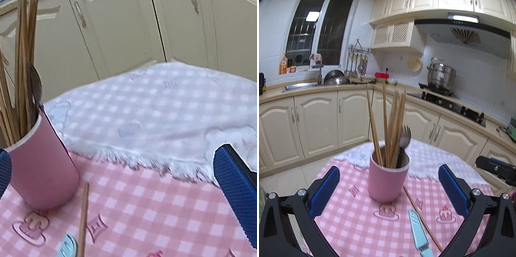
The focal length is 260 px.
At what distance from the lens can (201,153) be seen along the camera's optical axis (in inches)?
11.60

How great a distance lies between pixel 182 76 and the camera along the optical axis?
407 millimetres

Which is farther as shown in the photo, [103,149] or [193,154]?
[103,149]

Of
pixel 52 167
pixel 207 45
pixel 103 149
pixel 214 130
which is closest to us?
pixel 52 167

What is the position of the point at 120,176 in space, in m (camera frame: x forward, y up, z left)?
(0.309, -0.059, 0.010)

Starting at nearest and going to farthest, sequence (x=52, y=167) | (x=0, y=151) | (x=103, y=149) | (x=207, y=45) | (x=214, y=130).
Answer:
(x=0, y=151) → (x=52, y=167) → (x=214, y=130) → (x=103, y=149) → (x=207, y=45)

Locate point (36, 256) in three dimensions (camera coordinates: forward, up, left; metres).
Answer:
(0.252, -0.149, 0.098)

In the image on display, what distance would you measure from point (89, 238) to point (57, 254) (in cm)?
4.0

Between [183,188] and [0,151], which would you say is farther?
[183,188]

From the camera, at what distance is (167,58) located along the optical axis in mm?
1512

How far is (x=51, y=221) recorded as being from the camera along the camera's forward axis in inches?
11.15

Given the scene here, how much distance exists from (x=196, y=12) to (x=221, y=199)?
94.1cm

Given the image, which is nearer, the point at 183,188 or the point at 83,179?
the point at 183,188

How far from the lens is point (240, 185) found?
95 millimetres

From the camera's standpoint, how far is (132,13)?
49.49 inches

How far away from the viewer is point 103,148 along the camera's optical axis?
342 millimetres

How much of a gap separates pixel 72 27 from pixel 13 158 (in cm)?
107.7

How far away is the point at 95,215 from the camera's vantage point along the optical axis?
0.916 feet

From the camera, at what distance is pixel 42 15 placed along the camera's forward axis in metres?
1.060

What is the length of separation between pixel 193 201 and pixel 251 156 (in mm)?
84

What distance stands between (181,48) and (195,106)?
1034 mm

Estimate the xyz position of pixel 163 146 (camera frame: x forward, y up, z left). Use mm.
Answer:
(319, -23, -43)

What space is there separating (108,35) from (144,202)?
1.153 metres
